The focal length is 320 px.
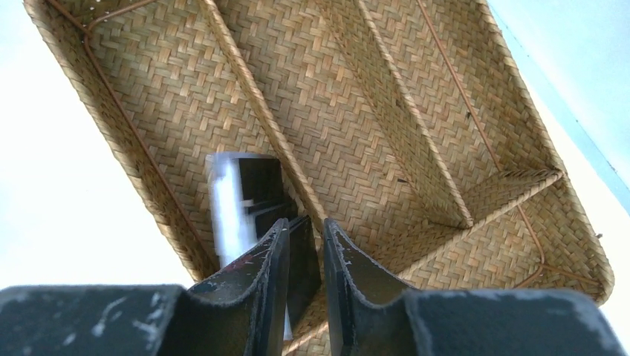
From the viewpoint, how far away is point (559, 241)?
275mm

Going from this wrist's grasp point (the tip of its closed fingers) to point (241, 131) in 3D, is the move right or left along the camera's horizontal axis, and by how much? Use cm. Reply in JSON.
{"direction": "left", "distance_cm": 5.2}

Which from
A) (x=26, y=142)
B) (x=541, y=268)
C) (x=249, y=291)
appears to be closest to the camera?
(x=249, y=291)

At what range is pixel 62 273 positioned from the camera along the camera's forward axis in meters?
0.223

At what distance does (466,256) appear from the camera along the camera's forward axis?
0.285 metres

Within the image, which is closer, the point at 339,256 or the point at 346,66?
the point at 339,256

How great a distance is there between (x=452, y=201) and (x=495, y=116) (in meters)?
0.099

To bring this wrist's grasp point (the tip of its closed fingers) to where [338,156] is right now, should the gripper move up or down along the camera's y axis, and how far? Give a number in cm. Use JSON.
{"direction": "up", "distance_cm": 3.9}

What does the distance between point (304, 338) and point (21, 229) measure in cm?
20.6

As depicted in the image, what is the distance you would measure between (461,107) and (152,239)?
0.275 m

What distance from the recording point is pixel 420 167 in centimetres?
24.2

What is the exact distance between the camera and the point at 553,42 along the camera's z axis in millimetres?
302

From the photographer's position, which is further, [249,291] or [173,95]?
[173,95]

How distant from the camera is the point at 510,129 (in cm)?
26.0

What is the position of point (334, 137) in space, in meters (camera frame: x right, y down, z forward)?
(0.016, -0.034, 0.261)

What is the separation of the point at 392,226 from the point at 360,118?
0.095 m

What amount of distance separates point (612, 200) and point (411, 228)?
0.712 feet

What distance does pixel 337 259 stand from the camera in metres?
0.096

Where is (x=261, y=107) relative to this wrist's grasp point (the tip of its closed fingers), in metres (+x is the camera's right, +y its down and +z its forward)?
(-0.029, -0.064, 0.045)

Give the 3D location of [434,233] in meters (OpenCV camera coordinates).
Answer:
(0.092, 0.042, 0.248)

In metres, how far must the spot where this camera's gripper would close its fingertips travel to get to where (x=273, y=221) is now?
0.069

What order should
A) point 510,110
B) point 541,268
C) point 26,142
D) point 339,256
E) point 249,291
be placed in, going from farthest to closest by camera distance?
point 541,268
point 510,110
point 26,142
point 339,256
point 249,291

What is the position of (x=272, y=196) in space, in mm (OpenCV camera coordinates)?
(-30, 11, 224)

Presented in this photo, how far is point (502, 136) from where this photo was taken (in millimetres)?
273

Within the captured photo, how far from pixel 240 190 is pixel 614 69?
37.9 cm

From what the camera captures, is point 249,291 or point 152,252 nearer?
point 249,291

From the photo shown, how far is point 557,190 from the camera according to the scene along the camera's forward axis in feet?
0.807
